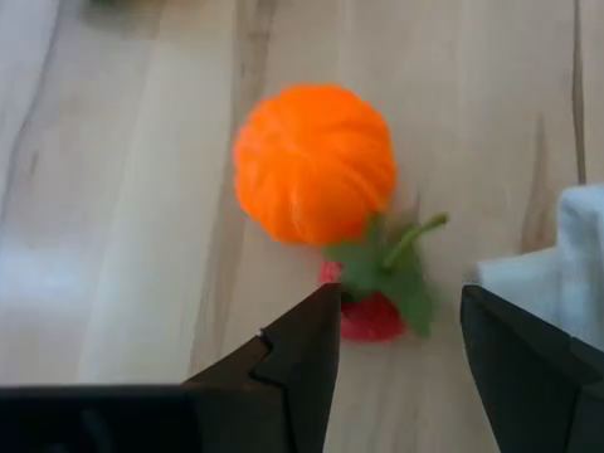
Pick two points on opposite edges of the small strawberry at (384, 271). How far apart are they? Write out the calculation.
Real size ≈ 3.6 cm
Opposite edges: (383, 229), (387, 340)
Size in pixels = √((387 − 383)² + (340 − 229)²) = 111 px
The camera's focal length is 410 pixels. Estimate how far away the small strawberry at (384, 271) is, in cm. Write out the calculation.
Depth = focal length × real size ÷ size in pixels = 410 × 3.6 ÷ 111 = 13.3 cm
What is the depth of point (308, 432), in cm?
7.1
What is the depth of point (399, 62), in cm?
15.9
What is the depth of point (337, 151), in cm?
11.6
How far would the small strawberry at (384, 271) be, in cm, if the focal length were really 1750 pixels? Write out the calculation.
Depth = focal length × real size ÷ size in pixels = 1750 × 3.6 ÷ 111 = 56.8 cm
